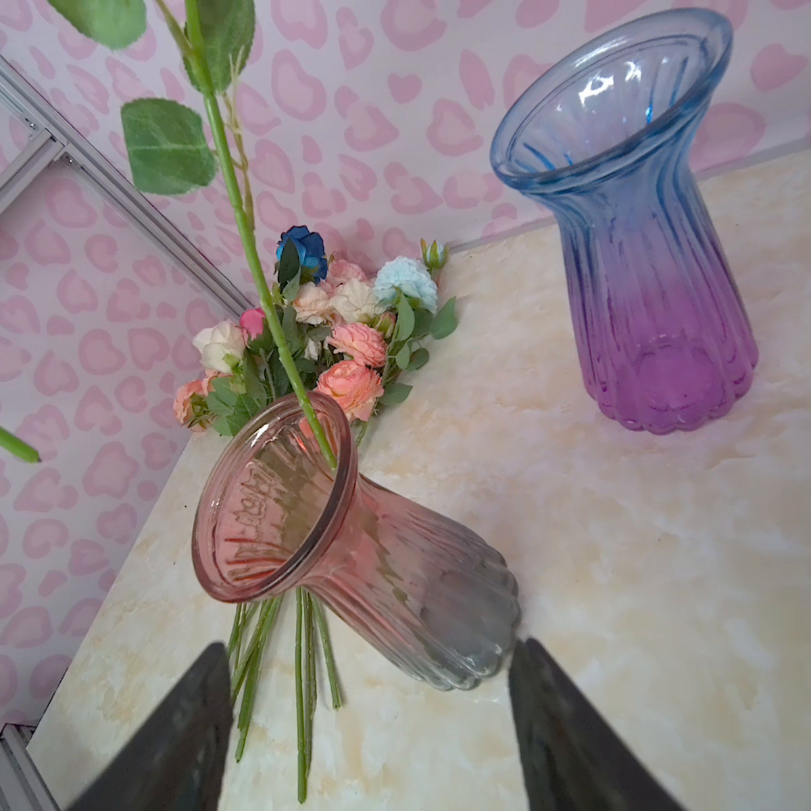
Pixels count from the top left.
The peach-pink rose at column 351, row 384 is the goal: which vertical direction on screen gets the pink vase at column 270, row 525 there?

Up.

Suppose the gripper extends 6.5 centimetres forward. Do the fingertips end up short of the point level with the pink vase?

Yes.

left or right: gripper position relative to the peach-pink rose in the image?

Right.

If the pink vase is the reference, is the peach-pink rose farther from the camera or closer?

Farther.

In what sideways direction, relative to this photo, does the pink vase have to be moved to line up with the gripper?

Right.

